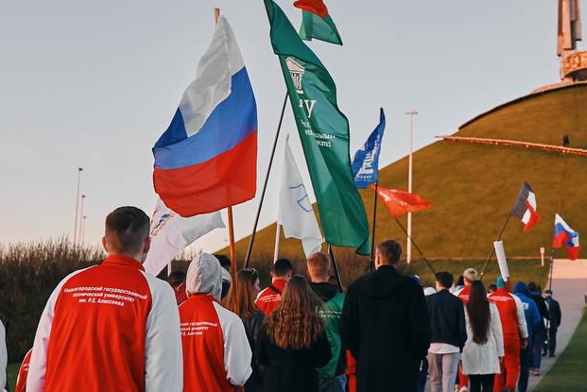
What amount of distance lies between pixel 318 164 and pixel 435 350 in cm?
384

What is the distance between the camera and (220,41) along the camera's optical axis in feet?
33.8

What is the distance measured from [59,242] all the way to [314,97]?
63.0ft

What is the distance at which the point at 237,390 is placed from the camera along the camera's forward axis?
710 centimetres

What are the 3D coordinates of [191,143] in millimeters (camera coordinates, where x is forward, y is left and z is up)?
(9791, 1049, 553)

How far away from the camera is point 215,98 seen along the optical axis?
33.1ft

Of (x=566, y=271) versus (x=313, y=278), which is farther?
(x=566, y=271)

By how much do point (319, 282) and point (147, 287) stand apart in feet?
15.4

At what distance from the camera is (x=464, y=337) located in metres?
11.9

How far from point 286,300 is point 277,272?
113cm

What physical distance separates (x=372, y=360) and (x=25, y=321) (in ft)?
65.2

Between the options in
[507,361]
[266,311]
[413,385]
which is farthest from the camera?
[507,361]

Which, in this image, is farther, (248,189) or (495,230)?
(495,230)

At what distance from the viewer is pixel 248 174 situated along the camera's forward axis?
32.0 feet

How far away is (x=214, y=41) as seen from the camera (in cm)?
1029

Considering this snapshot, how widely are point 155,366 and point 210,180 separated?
5.11 m

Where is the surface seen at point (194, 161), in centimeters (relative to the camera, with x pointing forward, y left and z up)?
(974, 101, 36)

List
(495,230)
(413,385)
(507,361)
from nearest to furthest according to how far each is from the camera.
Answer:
(413,385) → (507,361) → (495,230)

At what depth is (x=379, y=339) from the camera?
7.83 meters

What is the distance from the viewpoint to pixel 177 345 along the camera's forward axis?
15.8ft

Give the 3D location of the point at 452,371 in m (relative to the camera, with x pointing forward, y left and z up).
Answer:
(12.33, -2.11, -2.33)

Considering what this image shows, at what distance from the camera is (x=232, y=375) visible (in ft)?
22.2

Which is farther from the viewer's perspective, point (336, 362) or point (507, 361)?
point (507, 361)
